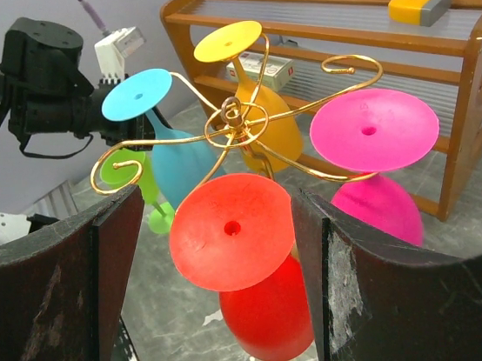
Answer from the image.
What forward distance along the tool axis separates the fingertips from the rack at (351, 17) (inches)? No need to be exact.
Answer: 12 inches
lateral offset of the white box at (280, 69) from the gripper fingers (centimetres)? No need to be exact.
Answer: 8 centimetres right
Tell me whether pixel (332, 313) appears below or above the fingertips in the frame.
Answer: Below
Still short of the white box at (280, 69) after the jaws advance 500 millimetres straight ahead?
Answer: No
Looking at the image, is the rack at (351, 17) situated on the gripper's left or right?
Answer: Right
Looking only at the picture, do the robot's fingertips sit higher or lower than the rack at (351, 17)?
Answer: Lower
